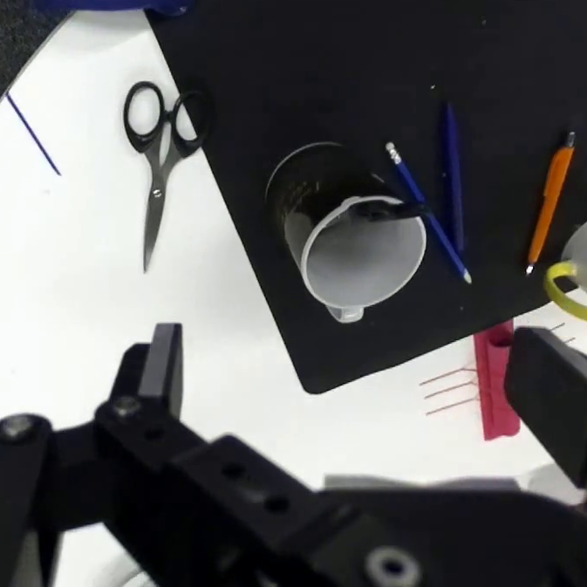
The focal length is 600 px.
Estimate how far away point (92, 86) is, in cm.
40.4
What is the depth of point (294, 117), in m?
0.444
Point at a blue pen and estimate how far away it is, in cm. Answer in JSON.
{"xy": [392, 149], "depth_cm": 47.0}
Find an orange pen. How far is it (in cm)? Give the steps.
Position in the image: (562, 158)
Opposite edges: (525, 270), (570, 131)
Size in pixels = √((570 - 525)² + (270 - 131)²) = 146 px
Physical size ≈ 13.4 cm
Depth = focal length × physical size / size in pixels = 600 × 13.4 / 146 = 55.1 cm
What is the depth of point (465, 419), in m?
0.689
